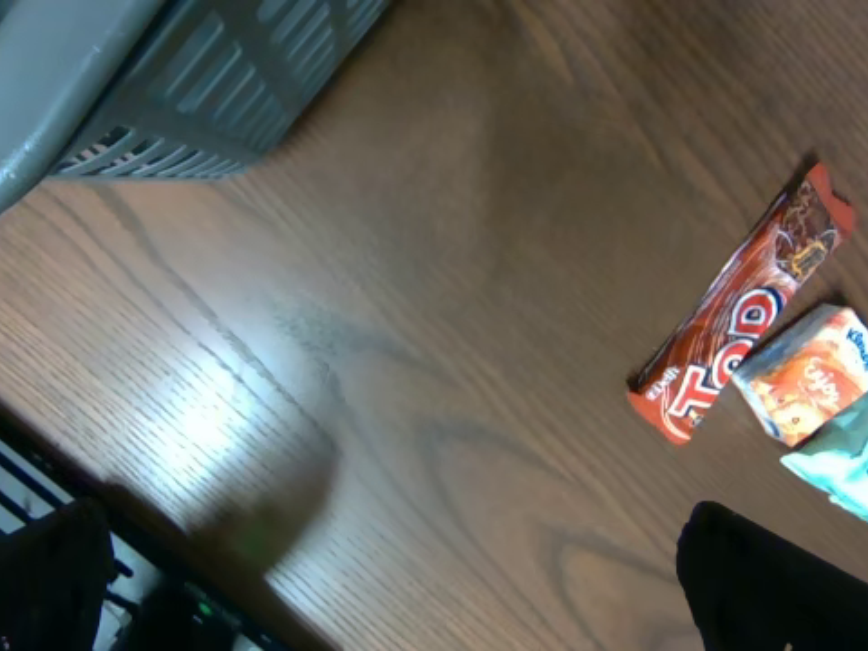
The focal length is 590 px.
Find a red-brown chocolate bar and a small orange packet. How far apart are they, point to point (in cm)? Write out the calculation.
Red-brown chocolate bar: at (805, 226), depth ≈ 33.6 cm
Small orange packet: at (800, 380), depth ≈ 33.5 cm
Difference across the image ≈ 8.9 cm
Depth difference = 33.6 - 33.5 = 0.1 cm
Total distance = sqrt(difference across the image^2 + depth difference^2) = sqrt(8.9^2 + 0.1^2) = 8.9 cm
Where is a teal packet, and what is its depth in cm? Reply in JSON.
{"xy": [865, 460], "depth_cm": 33.6}
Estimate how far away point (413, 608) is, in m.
0.388
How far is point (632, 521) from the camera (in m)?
0.380
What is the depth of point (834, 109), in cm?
34.9
